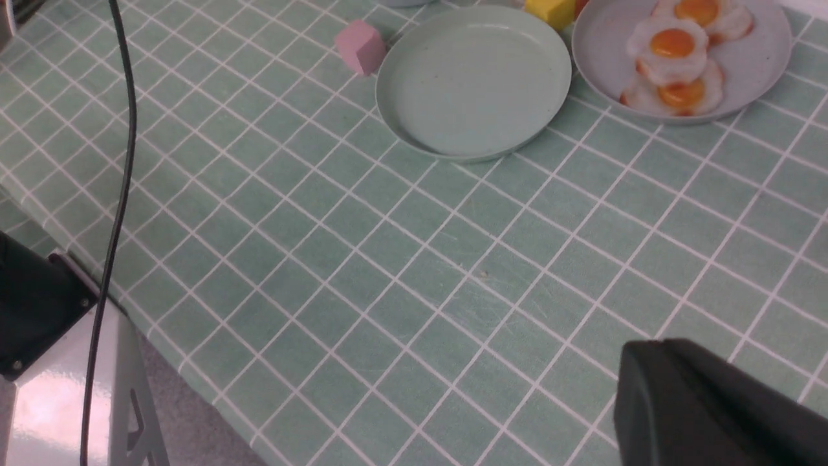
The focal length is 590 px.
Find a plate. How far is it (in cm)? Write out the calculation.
Position in the image: (475, 72)
Endpoints: (390, 128), (560, 38)
Size in pixels = sqrt((560 - 390)^2 + (128 - 38)^2) = 192 px
Actual size ≈ 18.4 cm
Depth = focal length * actual size / size in pixels = 590 * 18.4 / 192 = 56.5 cm
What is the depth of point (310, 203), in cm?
55.1
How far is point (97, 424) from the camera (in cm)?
47.4
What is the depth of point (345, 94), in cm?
60.8
